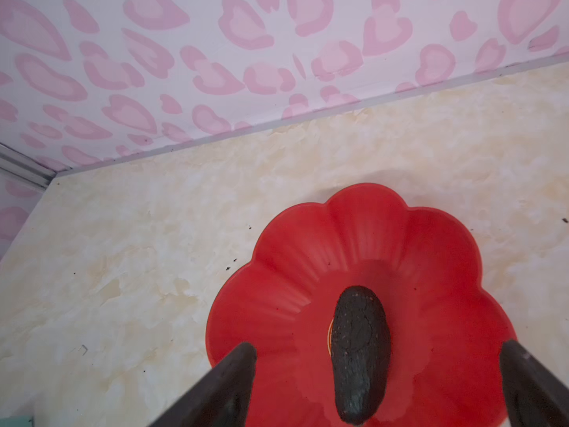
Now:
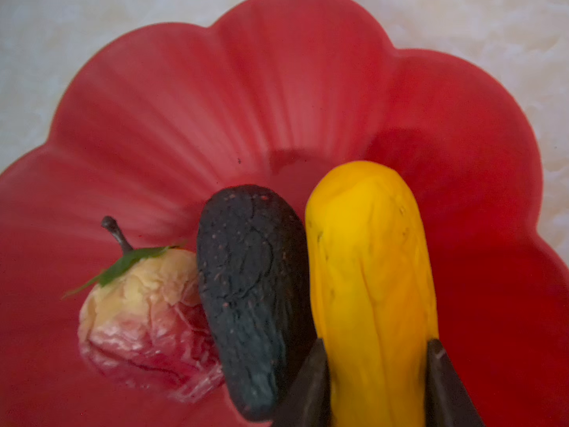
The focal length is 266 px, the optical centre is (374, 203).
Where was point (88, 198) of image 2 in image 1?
[261, 288]
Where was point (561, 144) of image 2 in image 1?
[503, 227]
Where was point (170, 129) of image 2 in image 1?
[299, 248]
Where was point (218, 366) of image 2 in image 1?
[331, 372]
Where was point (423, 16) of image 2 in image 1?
[417, 172]
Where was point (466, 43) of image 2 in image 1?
[442, 182]
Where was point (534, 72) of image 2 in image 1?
[480, 192]
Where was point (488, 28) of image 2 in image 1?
[452, 173]
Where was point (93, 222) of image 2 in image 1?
[261, 300]
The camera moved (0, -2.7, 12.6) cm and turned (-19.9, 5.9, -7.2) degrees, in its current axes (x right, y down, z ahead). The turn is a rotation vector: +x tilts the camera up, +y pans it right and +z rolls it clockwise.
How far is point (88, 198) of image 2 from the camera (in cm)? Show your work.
In image 1: (261, 288)
Lens distortion: small, but non-square pixels can throw off triangulation
Estimated depth: about 13.0 cm
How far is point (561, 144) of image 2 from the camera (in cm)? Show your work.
In image 1: (503, 227)
Lens distortion: small
Without the rotation = (503, 227) rotated by (19.9, -5.9, 7.2) degrees = (475, 148)
Parallax in x = 475 - 561 = -86 px
Pixels from centre = 475 - 374 = 101 px
Depth = (focal length * move right - pixels from centre * move ahead) / parallax = (266 * 0 - 101 * 12.6) / (-86) = (0 - 1272.6) / (-86) = -1272.6 / (-86) = 14.8 cm
